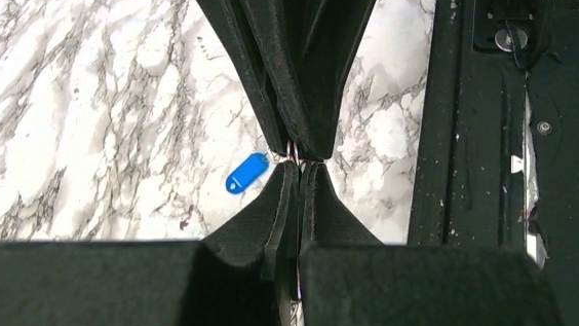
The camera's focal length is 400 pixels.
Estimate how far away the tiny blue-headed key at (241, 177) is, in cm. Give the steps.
Actual size ~ 5.0 cm
Edge pixels: (227, 191), (265, 156)
Size in pixels = sqrt((265 - 227)**2 + (191 - 156)**2) = 52 px
Distance = focal length * actual size / size in pixels = 400 * 5.0 / 52 = 38.5 cm
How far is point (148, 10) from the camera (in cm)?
53.6
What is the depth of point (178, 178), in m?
0.411
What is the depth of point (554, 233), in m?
0.318
